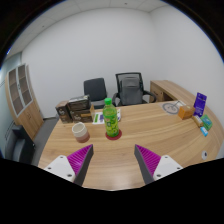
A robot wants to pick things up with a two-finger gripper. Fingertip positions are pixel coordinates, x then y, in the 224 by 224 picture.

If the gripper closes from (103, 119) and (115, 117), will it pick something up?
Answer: No

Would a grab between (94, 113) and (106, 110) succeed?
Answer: No

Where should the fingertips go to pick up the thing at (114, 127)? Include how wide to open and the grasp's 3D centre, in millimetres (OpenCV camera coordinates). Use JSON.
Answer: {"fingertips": [[100, 106], [116, 105]], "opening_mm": 70, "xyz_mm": [-16, -25, 375]}

